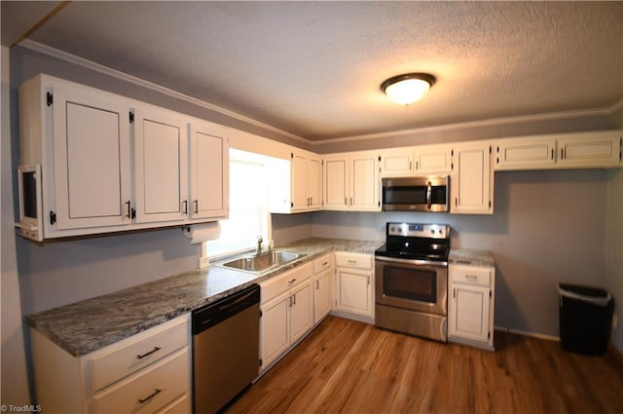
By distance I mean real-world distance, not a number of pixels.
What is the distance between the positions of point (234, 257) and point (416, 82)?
2314mm

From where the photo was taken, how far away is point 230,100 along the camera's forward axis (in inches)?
99.3

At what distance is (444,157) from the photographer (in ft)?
10.3

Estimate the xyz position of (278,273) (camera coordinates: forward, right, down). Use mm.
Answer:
(2506, -299, 608)

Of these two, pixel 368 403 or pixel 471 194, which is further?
pixel 471 194

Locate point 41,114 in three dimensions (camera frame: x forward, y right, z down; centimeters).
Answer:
(134, -133, -45)

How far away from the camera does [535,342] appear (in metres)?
2.98

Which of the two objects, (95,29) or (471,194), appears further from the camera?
(471,194)

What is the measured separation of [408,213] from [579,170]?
1780 millimetres

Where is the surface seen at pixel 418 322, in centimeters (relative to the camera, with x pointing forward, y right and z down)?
(303, 118, 129)

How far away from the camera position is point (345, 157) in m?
3.72

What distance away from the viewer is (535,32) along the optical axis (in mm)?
1492

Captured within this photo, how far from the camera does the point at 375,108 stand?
277cm

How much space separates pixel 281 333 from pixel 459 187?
246cm

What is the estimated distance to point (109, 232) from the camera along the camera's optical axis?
1.63 m

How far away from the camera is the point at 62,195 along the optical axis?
1.40m

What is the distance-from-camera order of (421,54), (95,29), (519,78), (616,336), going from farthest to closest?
1. (616,336)
2. (519,78)
3. (421,54)
4. (95,29)

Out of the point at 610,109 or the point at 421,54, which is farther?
the point at 610,109

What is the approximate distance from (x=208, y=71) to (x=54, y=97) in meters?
0.90

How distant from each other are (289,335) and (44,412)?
68.3 inches

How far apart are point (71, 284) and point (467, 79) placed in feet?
10.2

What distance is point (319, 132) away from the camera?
3.78 meters

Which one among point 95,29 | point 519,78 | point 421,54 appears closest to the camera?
point 95,29
